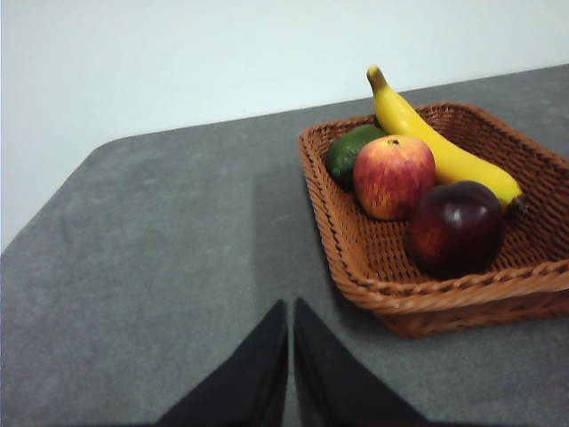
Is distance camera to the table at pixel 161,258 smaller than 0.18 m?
No.
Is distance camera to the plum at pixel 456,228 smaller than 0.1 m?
No.
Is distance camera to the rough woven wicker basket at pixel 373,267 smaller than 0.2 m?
No.
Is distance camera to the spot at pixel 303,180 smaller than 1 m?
Yes.
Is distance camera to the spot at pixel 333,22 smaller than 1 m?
Yes.
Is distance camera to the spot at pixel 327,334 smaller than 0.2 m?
Yes.
